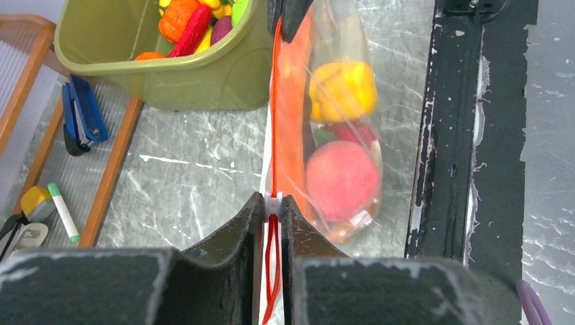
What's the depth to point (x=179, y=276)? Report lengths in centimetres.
about 3.4 centimetres
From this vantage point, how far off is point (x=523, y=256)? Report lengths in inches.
about 12.5 inches
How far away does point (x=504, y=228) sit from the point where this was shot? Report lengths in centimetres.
about 32.6 centimetres
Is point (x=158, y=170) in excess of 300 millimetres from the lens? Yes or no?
yes
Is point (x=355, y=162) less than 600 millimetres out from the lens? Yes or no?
yes
